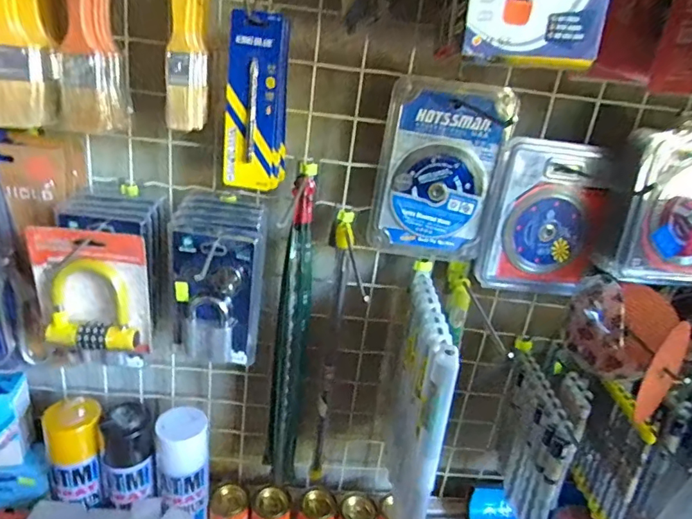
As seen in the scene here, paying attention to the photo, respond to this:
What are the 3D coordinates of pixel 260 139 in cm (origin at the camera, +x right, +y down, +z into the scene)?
(-8.6, -12.1, 48.8)

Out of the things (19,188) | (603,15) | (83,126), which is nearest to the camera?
(603,15)

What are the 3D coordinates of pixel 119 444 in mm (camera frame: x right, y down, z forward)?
(-283, 231, 608)

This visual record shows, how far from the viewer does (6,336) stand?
21.47 inches

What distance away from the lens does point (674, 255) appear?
1.749ft

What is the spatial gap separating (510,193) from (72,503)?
0.654 meters

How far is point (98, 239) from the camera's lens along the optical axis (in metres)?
0.457

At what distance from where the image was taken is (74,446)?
0.603 metres

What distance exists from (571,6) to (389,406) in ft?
1.788

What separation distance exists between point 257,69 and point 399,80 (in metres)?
0.145

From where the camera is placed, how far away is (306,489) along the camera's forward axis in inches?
28.55

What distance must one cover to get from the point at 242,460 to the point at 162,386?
16.3 cm

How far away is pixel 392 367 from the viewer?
2.194ft

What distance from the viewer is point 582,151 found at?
0.528 m

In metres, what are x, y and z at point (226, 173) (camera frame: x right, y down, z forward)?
(-0.124, -0.090, 0.505)

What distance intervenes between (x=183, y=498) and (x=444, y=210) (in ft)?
1.605

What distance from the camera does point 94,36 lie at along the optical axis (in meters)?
0.431

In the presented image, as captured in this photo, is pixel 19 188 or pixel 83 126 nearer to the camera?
pixel 83 126

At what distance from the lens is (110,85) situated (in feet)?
1.483

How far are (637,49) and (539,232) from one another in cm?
21.4

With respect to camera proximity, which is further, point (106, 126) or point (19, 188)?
point (19, 188)

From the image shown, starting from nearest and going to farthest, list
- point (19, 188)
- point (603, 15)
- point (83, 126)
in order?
point (603, 15) → point (83, 126) → point (19, 188)

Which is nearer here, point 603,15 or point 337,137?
point 603,15
